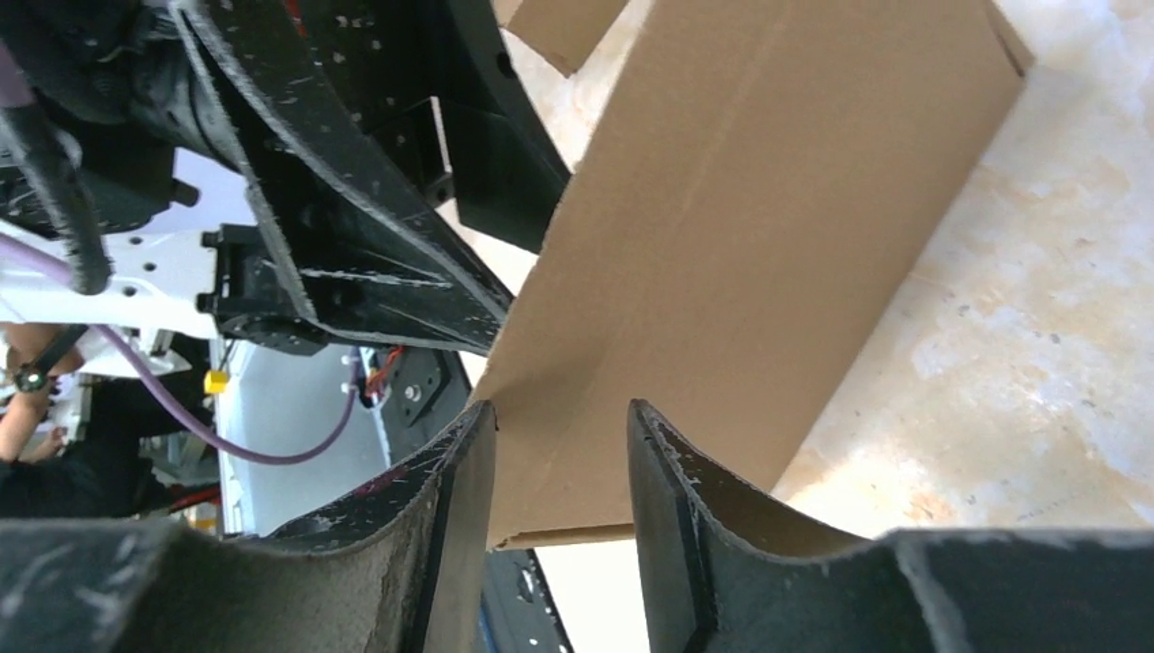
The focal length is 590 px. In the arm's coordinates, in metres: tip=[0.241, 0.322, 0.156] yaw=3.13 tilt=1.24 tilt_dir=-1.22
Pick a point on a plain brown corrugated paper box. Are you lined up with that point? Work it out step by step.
Plain brown corrugated paper box: at (803, 119)
Spot straight below the gripper: (606, 415)
Offset right in the picture ≈ 0.055 m
Offset up in the picture ≈ 0.073 m
Picture right, in the arm's axes = (cos(yaw), sin(yaw)) = (cos(3.13), sin(3.13)) = (-1.000, 0.012)
Picture up, in the arm's axes = (-sin(yaw), cos(yaw)) = (-0.012, -1.000)
Move = offset right * picture right + offset up * picture up = 0.055 * (-1.000, 0.012) + 0.073 * (-0.012, -1.000) = (-0.056, -0.072) m
New position = tip + move = (0.241, 0.322) + (-0.056, -0.072) = (0.185, 0.250) m
Length of the move = sqrt((-0.056)^2 + (-0.072)^2) = 0.091 m
Lined up (within 0.02 m)? 0.091 >= 0.02, so no
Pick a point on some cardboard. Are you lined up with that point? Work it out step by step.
Cardboard: at (558, 26)
Spot straight below the gripper: (606, 415)
Offset right in the picture ≈ -0.116 m
Offset up in the picture ≈ 0.243 m
Picture right, in the arm's axes = (cos(yaw), sin(yaw)) = (cos(3.13), sin(3.13)) = (-1.000, 0.012)
Picture up, in the arm's axes = (-sin(yaw), cos(yaw)) = (-0.012, -1.000)
Move = offset right * picture right + offset up * picture up = -0.116 * (-1.000, 0.012) + 0.243 * (-0.012, -1.000) = (0.113, -0.244) m
New position = tip + move = (0.241, 0.322) + (0.113, -0.244) = (0.354, 0.078) m
Length of the move = sqrt(0.113^2 + (-0.244)^2) = 0.269 m
Lined up (within 0.02 m)? 0.269 >= 0.02, so no
